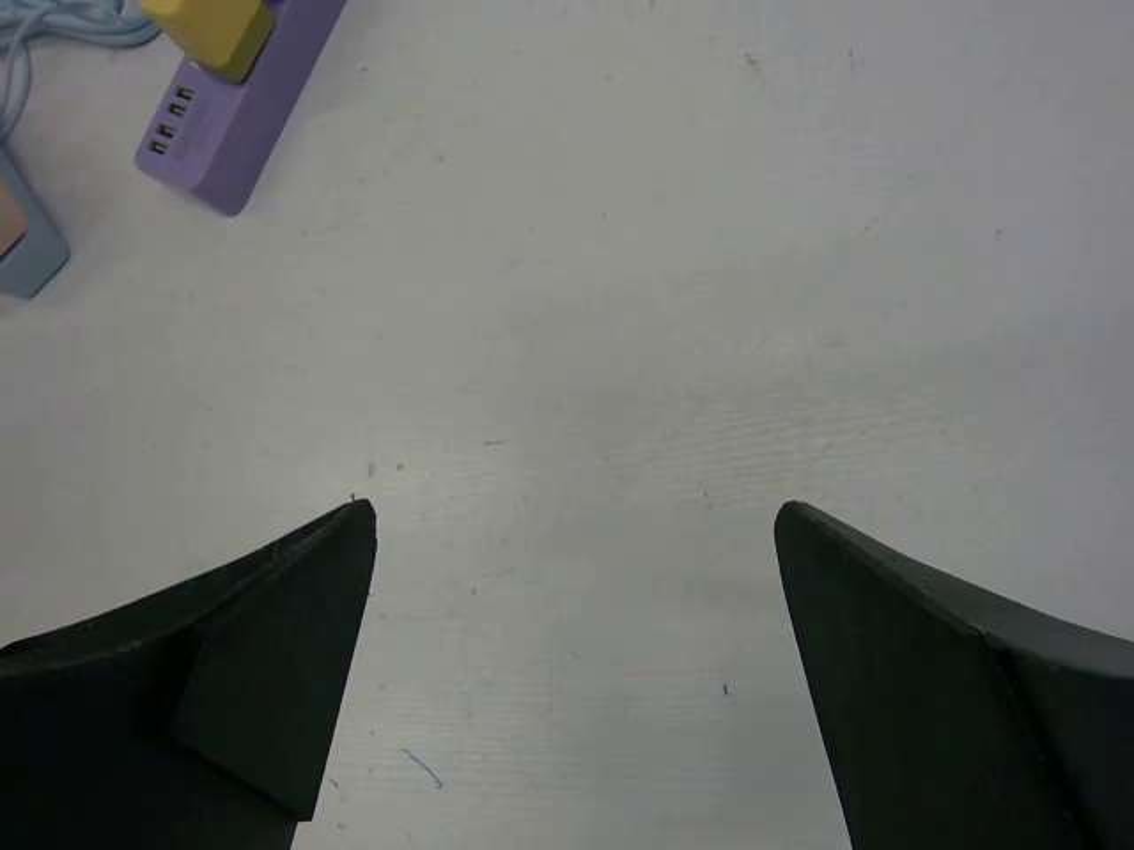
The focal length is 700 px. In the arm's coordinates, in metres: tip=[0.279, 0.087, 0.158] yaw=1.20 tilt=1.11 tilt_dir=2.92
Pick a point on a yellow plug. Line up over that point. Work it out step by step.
Yellow plug: at (222, 34)
Where the gripper would land: (676, 551)
Error right in the picture: about -0.195 m
Error up in the picture: about 0.237 m
Picture right, in the arm's axes = (cos(yaw), sin(yaw)) = (cos(1.20), sin(1.20)) = (0.362, 0.932)
Picture up, in the arm's axes = (-sin(yaw), cos(yaw)) = (-0.932, 0.362)
Move = error right * picture right + error up * picture up = -0.195 * (0.362, 0.932) + 0.237 * (-0.932, 0.362) = (-0.291, -0.096) m
Goal = tip + move = (0.279, 0.087) + (-0.291, -0.096) = (-0.012, -0.009) m
Distance to move = sqrt((-0.291)^2 + (-0.096)^2) = 0.306 m
Already lined up (within 0.02 m)? 0.306 >= 0.02, so no
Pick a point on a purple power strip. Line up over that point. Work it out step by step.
Purple power strip: at (206, 146)
Where the gripper would land: (676, 551)
Error right in the picture: about -0.221 m
Error up in the picture: about 0.198 m
Picture right, in the arm's axes = (cos(yaw), sin(yaw)) = (cos(1.20), sin(1.20)) = (0.362, 0.932)
Picture up, in the arm's axes = (-sin(yaw), cos(yaw)) = (-0.932, 0.362)
Move = error right * picture right + error up * picture up = -0.221 * (0.362, 0.932) + 0.198 * (-0.932, 0.362) = (-0.265, -0.134) m
Goal = tip + move = (0.279, 0.087) + (-0.265, -0.134) = (0.014, -0.047) m
Distance to move = sqrt((-0.265)^2 + (-0.134)^2) = 0.297 m
Already lined up (within 0.02 m)? 0.297 >= 0.02, so no
